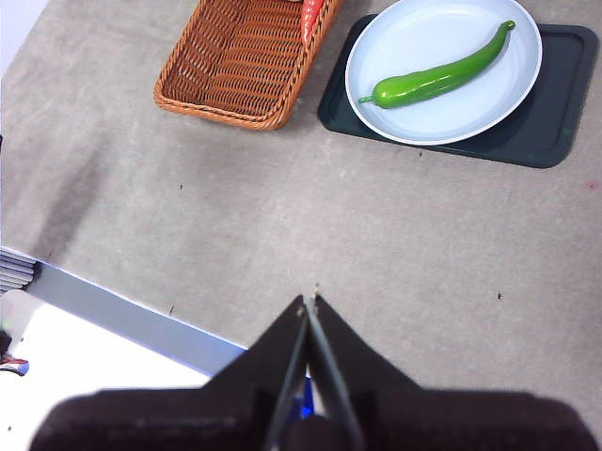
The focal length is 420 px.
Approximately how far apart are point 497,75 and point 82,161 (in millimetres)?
553

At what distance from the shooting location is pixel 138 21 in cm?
67.6

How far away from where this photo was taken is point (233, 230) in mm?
495

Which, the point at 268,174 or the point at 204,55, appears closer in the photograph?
the point at 268,174

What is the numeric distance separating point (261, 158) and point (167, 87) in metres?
0.15

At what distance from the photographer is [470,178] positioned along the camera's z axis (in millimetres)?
426

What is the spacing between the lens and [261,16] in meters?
0.58

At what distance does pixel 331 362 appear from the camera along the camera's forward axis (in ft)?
0.29

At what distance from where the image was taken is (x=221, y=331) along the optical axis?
45.9 centimetres

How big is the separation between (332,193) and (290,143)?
0.291 feet

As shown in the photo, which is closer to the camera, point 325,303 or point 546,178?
point 325,303

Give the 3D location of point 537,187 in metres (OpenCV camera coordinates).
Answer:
(0.216, -0.035, 0.403)

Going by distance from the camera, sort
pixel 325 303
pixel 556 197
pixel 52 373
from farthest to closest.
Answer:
pixel 52 373 > pixel 556 197 > pixel 325 303

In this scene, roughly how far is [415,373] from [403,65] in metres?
0.34

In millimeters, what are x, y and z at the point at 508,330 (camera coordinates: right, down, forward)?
(174, 92, 371)

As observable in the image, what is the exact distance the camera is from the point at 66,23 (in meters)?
0.74

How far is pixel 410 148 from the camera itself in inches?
18.05
